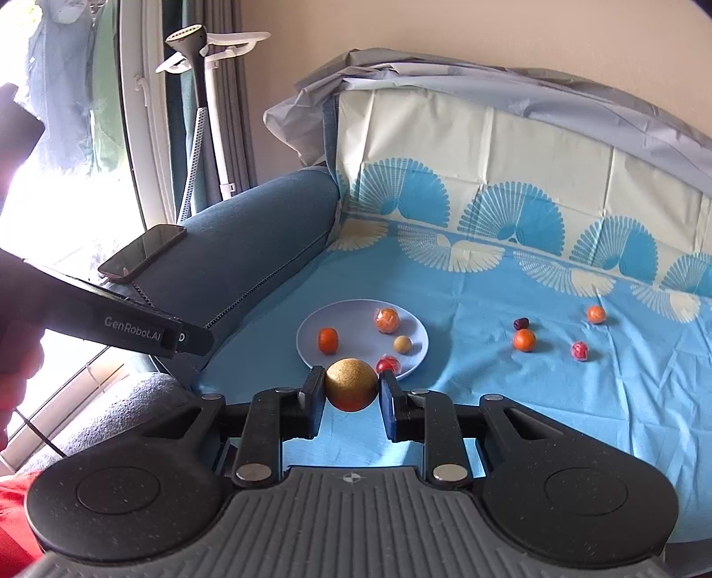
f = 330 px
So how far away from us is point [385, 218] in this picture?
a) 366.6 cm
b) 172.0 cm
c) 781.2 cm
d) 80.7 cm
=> d
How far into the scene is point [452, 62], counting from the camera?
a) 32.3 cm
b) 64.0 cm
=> b
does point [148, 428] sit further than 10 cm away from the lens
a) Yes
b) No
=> b
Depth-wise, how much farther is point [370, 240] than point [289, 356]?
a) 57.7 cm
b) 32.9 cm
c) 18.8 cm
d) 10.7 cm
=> b
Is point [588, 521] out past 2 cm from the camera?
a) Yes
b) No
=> a
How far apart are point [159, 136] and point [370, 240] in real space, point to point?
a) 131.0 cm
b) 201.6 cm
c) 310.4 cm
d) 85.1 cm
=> d
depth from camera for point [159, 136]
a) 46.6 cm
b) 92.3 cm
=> b
